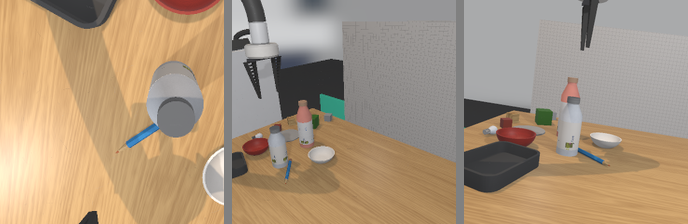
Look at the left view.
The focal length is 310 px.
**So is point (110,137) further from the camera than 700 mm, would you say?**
No

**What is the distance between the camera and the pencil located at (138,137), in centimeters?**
38.2

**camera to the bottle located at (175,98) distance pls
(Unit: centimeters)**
24.3

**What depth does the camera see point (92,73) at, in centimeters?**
37.7

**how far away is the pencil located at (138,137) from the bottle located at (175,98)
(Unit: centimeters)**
14.7

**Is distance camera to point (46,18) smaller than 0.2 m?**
No

